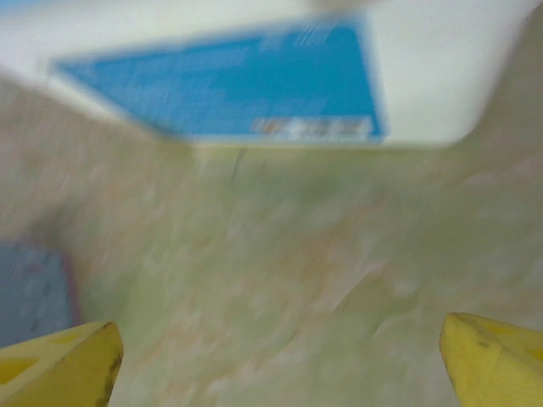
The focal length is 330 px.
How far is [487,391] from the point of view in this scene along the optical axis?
0.07 meters

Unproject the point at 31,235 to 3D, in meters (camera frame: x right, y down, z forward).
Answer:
(-0.249, 0.032, 0.336)

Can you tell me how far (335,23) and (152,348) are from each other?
238 millimetres

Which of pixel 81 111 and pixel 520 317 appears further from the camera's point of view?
pixel 81 111

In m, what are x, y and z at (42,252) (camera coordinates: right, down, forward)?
(-0.200, 0.042, 0.282)

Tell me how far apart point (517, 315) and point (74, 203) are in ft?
1.19

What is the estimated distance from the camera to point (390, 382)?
176 millimetres

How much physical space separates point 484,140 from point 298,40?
0.14 m

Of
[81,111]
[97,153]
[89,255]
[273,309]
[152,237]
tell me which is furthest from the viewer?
[81,111]

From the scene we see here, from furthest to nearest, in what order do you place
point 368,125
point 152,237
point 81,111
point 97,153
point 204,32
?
point 81,111 → point 97,153 → point 152,237 → point 368,125 → point 204,32

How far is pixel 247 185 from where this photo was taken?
25.2 centimetres

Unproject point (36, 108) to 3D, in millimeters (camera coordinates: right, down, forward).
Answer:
(-300, -120, 412)

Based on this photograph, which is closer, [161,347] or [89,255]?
[161,347]

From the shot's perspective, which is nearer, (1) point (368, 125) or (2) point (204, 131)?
(1) point (368, 125)

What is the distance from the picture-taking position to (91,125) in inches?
13.95

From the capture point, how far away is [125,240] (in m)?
0.28

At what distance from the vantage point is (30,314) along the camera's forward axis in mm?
240

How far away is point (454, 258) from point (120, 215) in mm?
265

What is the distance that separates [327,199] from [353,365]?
4.02 inches

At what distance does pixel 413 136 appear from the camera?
0.623 ft

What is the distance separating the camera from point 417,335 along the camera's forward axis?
0.18 meters

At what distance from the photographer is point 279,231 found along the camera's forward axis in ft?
0.75

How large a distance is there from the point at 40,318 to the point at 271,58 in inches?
9.89
